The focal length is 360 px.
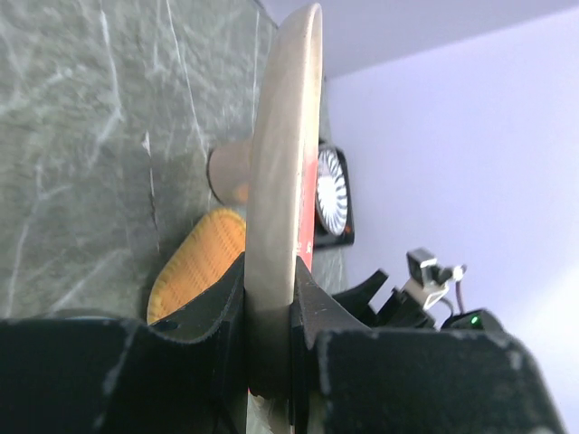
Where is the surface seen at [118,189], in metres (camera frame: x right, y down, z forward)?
(-0.156, -0.027, 0.323)

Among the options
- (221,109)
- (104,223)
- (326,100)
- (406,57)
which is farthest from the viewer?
(326,100)

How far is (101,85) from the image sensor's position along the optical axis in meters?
0.32

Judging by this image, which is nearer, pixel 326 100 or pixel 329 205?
pixel 329 205

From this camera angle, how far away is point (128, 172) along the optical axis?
0.34 meters

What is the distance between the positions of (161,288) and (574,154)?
82.2 cm

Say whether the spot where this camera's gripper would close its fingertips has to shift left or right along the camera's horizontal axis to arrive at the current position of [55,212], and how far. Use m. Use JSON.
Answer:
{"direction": "left", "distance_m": 0.174}

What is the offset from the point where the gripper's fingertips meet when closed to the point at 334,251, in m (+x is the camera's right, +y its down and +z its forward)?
(0.113, 0.058, 0.680)

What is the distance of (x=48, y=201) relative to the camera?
0.27m

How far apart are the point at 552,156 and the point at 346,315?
853 millimetres

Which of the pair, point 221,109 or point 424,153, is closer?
point 221,109

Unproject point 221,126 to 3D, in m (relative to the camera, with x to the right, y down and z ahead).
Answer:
(-0.091, -0.127, 0.481)

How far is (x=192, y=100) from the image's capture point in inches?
17.00

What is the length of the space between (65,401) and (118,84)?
1.211 ft

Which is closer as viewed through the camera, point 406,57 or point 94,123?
point 94,123

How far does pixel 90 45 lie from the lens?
0.31m

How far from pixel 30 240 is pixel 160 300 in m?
0.12

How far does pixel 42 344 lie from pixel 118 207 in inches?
12.53

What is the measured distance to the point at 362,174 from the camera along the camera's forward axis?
0.91 m

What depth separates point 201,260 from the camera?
0.39 metres

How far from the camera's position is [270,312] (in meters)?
0.09

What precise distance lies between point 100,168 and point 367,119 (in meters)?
0.73

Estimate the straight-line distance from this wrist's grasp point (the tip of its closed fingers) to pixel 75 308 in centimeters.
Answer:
21.3

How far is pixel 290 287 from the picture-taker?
0.10m

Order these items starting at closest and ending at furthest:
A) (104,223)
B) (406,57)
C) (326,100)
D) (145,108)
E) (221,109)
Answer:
(104,223) → (145,108) → (221,109) → (406,57) → (326,100)

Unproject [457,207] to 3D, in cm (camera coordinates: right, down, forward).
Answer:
(39.0, -2.7, 81.3)

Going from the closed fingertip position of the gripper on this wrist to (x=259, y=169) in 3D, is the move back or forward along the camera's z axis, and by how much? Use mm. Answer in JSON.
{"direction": "back", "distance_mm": 54}
